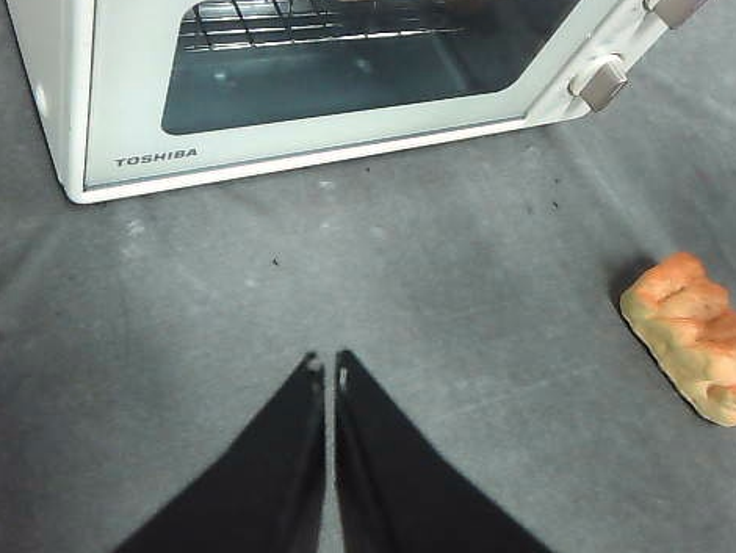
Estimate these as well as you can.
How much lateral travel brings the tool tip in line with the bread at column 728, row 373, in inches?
Right by 8.9 inches

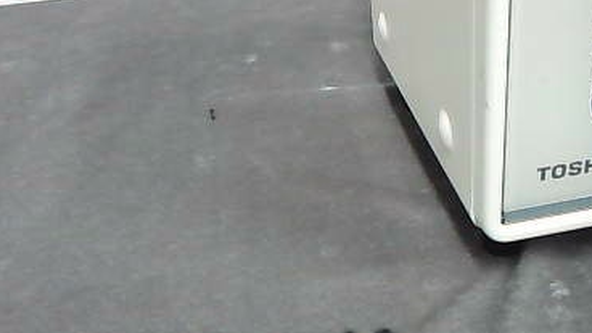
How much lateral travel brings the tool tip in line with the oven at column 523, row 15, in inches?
Right by 2.0 inches

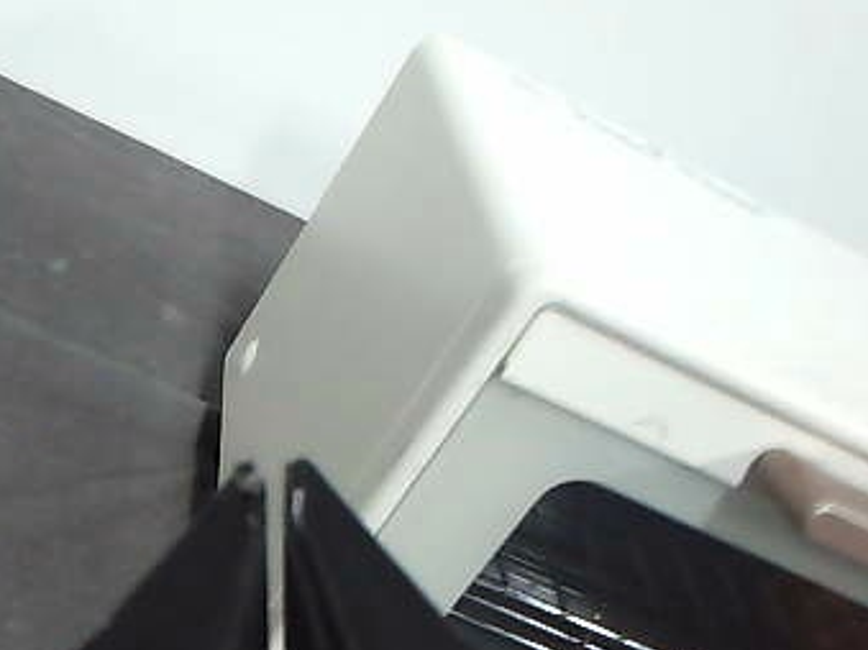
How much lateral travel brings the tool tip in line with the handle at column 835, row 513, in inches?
Right by 5.3 inches

